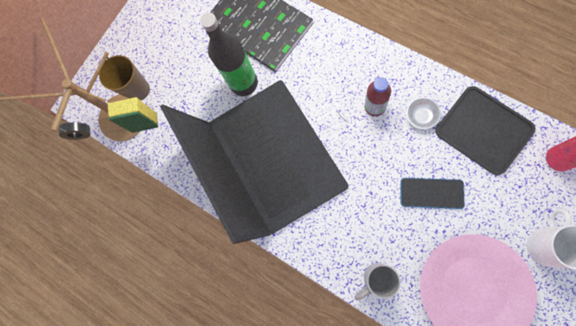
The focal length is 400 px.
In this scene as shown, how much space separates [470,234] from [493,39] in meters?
1.271

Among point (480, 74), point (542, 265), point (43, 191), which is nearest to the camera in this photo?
point (542, 265)

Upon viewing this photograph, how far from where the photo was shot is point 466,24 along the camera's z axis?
6.028ft

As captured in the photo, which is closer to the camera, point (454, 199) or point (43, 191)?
point (454, 199)

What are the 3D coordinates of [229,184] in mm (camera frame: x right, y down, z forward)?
(-131, 48, 908)

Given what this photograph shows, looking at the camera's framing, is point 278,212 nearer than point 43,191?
Yes

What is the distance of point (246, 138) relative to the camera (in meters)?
1.010

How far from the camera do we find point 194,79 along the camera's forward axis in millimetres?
1075

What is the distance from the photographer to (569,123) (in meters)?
1.694

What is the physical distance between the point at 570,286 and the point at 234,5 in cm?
104.1

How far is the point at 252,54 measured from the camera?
1048mm

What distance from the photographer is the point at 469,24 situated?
1.835 meters

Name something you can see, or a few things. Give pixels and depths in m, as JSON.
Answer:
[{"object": "laptop", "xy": [259, 163], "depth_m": 0.994}, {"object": "bottle", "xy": [229, 58], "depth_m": 0.856}, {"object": "mug", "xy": [562, 243], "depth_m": 0.882}, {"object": "plate", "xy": [477, 284], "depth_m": 0.886}]

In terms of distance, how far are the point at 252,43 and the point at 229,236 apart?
53.5 centimetres

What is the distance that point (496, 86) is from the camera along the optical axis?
1.763 metres

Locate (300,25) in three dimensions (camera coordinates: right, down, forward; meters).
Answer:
(0.033, -0.357, 1.048)

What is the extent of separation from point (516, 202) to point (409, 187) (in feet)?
0.783

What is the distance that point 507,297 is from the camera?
2.864 feet
